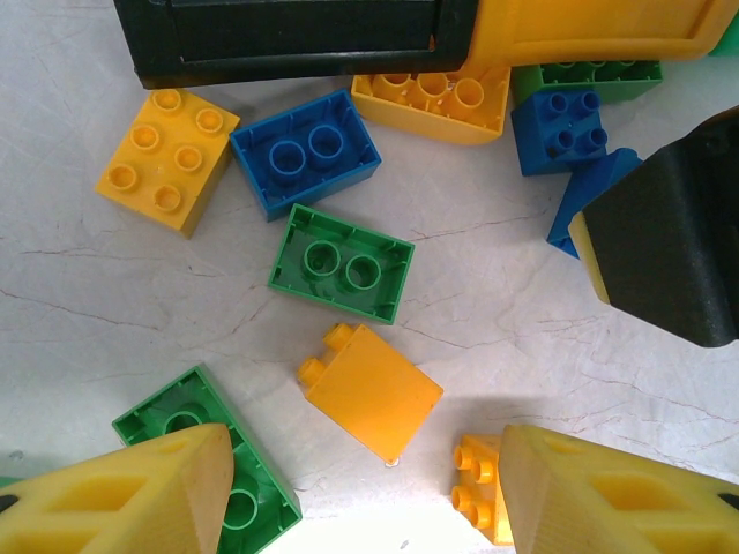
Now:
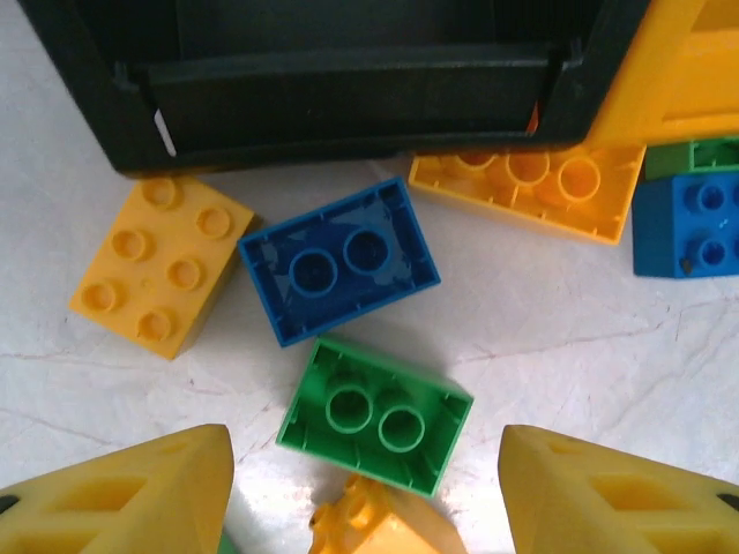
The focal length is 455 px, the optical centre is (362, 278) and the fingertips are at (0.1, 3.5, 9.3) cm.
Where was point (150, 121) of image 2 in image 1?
[170, 31]
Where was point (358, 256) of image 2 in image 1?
[319, 147]
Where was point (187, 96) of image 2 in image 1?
[197, 14]
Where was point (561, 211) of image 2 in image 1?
[460, 115]
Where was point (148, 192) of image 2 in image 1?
[159, 99]
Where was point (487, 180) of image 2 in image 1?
[407, 97]
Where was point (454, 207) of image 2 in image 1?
[386, 123]
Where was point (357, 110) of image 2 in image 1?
[312, 32]
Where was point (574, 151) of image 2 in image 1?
[463, 72]
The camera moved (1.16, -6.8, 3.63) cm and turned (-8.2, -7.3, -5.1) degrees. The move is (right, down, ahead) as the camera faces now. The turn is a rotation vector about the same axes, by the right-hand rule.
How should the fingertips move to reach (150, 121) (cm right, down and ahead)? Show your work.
Same point in image 1: (170, 31)
Lens distortion: small
With the camera's turn undone = (170, 31) rotated by (8.2, 7.3, 5.1) degrees = (247, -63)
Shift in y = -63 - 121 = -184 px
Pixels from centre = -63 - 278 = -341 px
Depth = (focal length × move down - pixels from centre × move ahead) / shift = (455 × (-6.8) - (-341) × 3.63) / (-184) = (-3094 - (-1237.83)) / (-184) = -1856.17 / (-184) = 10.1 cm
Right of the camera = (x - centre x) × depth / focal length = (150 - 362) × 10.1 / 455 = -4.7 cm
Down from the camera = (y - centre y) × depth / focal length = (121 - 278) × 10.1 / 455 = -3.5 cm
Offset = (right, down, depth) - fingertips = (-4.7, -3.5, 10.1) - (0.1, 3.5, 9.3) = (-4.8, -7.0, 0.8) cm
Would the fingertips close on that exact spot? no
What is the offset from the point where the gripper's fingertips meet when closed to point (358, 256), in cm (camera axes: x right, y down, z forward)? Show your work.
Same point in image 1: (319, 147)
Lens distortion: small
With the camera's turn undone = (319, 147) rotated by (8.2, 7.3, 5.1) degrees = (392, 72)
Shift in y = 72 - 256 = -184 px
Pixels from centre = 72 - 278 = -206 px
Depth = (focal length × move down - pixels from centre × move ahead) / shift = (455 × (-6.8) - (-206) × 3.63) / (-184) = (-3094 - (-747.78)) / (-184) = -2346.22 / (-184) = 12.8 cm
Right of the camera = (x - centre x) × depth / focal length = (358 - 362) × 12.8 / 455 = -0.1 cm
Down from the camera = (y - centre y) × depth / focal length = (256 - 278) × 12.8 / 455 = -0.6 cm
Offset = (right, down, depth) - fingertips = (-0.1, -0.6, 12.8) - (0.1, 3.5, 9.3) = (-0.2, -4.1, 3.5) cm
Would the fingertips close on that exact spot? no
